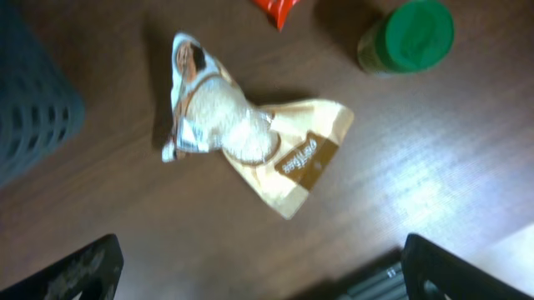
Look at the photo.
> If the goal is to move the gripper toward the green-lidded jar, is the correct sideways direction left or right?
Right.
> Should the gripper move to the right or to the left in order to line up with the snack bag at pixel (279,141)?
Right.
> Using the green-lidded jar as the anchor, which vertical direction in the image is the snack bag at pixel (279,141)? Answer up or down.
Down.
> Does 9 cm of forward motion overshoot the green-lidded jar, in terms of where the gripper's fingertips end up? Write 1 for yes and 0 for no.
0
